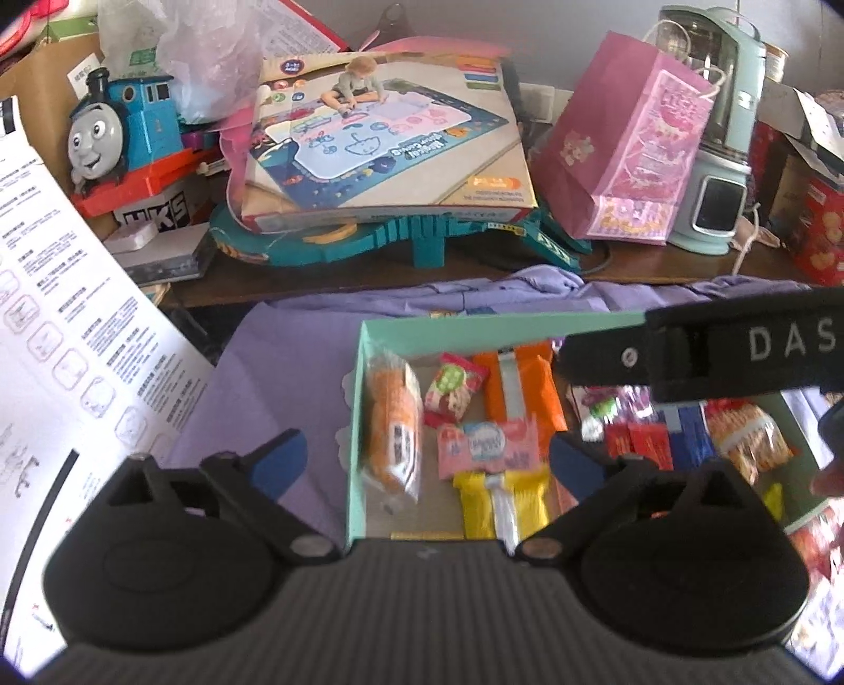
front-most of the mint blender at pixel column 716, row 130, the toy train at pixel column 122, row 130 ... toy train
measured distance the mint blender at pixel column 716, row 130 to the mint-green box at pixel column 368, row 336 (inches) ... 23
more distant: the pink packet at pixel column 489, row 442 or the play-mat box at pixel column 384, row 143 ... play-mat box
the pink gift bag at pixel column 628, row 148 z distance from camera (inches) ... 14
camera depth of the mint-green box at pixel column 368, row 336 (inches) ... 13
